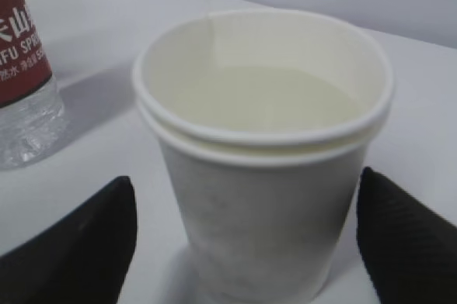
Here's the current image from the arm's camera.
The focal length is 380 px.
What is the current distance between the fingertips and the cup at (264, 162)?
4cm
